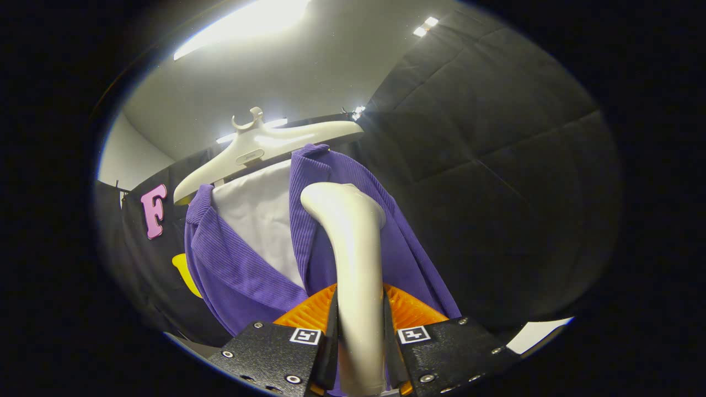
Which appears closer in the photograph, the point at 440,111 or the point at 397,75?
the point at 440,111

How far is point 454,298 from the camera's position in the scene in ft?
2.317

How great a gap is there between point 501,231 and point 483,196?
162mm

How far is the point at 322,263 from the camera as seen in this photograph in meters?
0.201

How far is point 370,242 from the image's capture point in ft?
0.395

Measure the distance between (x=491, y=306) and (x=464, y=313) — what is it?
7.51 inches

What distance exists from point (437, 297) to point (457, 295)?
0.692 meters

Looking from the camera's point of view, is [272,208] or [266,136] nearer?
[272,208]

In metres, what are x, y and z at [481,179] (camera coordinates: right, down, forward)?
(0.426, -0.104, 0.510)

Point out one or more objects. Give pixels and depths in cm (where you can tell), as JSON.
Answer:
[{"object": "white shirt", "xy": [259, 220], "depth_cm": 21.3}, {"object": "cream hanger", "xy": [259, 146]}, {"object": "purple ribbed jacket", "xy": [242, 275], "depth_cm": 16.6}, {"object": "cream garment steamer", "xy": [356, 259], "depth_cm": 11.3}, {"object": "black cloth booth wall", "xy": [496, 165], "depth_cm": 44.2}]

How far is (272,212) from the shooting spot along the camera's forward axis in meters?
0.219

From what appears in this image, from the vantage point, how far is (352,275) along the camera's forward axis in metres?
0.108

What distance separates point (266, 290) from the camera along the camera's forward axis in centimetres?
16.9

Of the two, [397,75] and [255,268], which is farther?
[397,75]

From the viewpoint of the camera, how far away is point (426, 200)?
793mm

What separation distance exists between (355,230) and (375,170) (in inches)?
41.18

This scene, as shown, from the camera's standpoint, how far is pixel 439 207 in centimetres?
72.6

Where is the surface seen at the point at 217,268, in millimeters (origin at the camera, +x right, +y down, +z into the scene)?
(-169, 86, 155)
